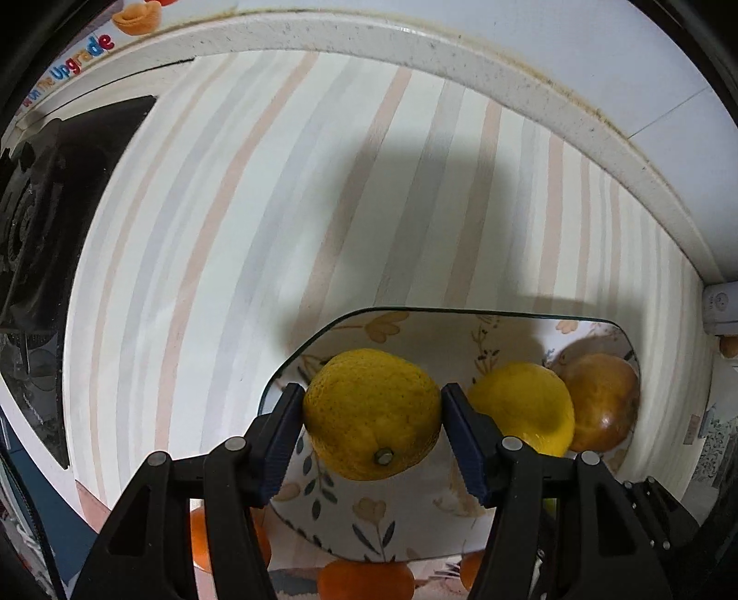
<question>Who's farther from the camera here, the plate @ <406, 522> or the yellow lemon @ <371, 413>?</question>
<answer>the plate</answer>
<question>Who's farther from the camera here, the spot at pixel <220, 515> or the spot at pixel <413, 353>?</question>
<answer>the spot at pixel <413, 353></answer>
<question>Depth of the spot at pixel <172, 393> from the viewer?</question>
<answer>15.0 cm</answer>
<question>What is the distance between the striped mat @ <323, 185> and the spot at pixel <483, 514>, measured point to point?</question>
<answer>24.4 cm</answer>
